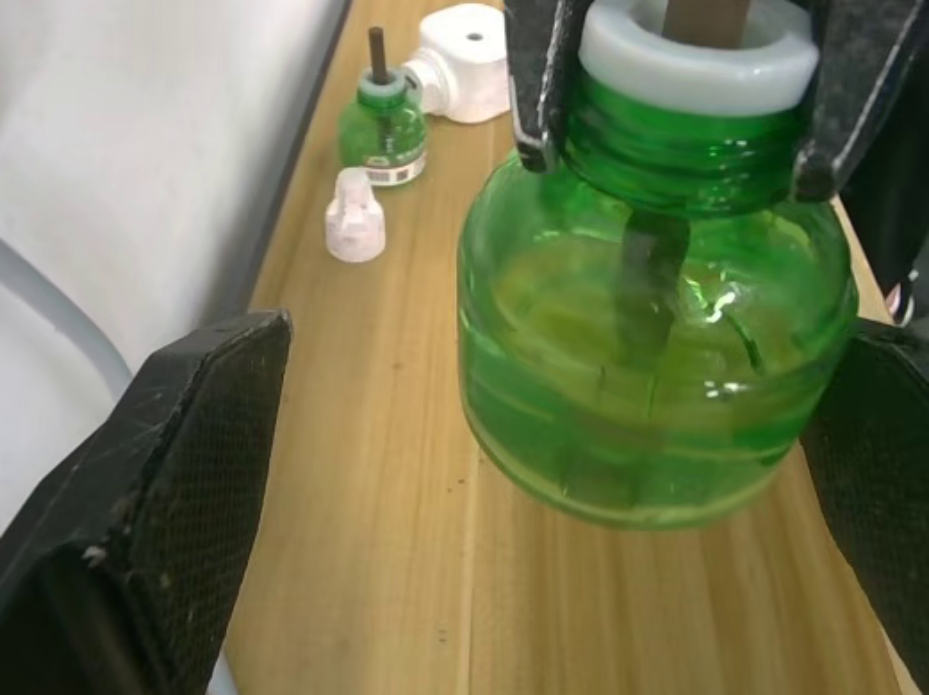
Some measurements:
**Question:** Suppose a leash fixed at the camera lets a toy go as far as the bottle at (x=657, y=309) at most. Could the toy get to the white cap at (x=355, y=216)?
**Answer:** No

**Question:** From the camera's angle, does the bottle at (x=657, y=309) head right if it's pushed at the white cap at (x=355, y=216)?
**Answer:** No

**Question:** If the image is given a quarter turn clockwise, would the white cap at (x=355, y=216) end up above or below the bottle at (x=657, y=309)?
**Answer:** Above

